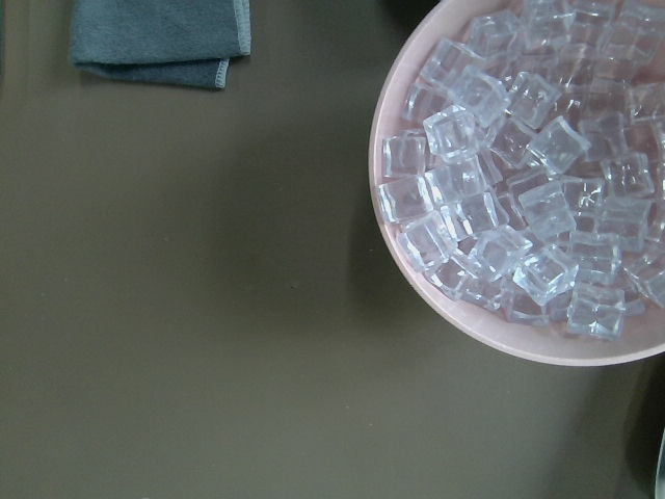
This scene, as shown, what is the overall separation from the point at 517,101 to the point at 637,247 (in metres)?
0.105

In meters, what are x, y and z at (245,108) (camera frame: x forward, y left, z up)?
(0.347, 0.064, 0.101)

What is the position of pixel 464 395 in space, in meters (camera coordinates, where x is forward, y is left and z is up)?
(0.341, -0.093, -0.105)

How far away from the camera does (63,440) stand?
383 mm

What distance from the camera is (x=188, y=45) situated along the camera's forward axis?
0.337 m

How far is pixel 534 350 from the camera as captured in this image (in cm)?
24.5

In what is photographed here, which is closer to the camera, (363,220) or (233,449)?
(363,220)

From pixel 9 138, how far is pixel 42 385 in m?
0.196

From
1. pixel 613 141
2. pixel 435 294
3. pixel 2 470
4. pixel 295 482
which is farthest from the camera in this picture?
pixel 2 470

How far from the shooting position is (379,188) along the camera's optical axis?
242 millimetres

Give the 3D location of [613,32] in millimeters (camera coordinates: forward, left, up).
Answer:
(258, -151, 116)

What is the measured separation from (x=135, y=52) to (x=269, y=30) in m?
0.096

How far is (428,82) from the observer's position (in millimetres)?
264

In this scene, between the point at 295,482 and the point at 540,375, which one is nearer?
the point at 540,375

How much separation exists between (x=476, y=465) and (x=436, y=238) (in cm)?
18.7

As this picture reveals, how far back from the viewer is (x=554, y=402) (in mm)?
333

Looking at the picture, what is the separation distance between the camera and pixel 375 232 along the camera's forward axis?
0.342 meters

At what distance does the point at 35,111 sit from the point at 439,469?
404mm

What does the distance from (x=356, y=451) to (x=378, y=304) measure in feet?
0.364

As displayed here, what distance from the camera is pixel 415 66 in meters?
0.258

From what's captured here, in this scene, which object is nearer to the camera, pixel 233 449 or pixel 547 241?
pixel 547 241

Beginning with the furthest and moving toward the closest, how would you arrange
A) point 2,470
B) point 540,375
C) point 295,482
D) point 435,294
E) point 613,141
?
point 2,470 → point 295,482 → point 540,375 → point 613,141 → point 435,294

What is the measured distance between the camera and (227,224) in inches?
13.95
